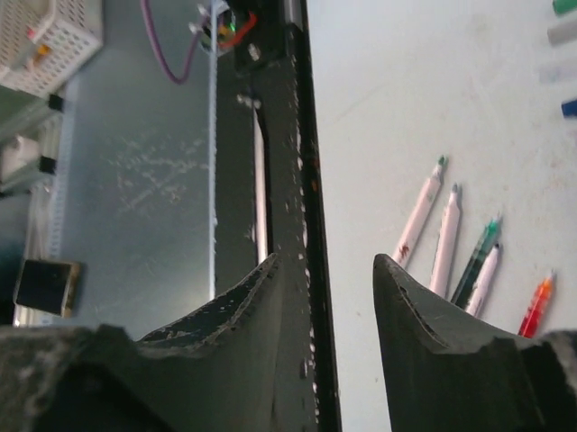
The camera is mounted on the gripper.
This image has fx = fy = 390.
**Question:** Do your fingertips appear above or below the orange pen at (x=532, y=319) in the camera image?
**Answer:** above

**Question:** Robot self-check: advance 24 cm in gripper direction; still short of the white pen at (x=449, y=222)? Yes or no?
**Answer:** no

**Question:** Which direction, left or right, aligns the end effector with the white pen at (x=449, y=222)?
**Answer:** right

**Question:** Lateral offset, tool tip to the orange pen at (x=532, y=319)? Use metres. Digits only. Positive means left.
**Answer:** -0.136

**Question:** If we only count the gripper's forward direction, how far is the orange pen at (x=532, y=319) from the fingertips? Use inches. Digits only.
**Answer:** 1.1

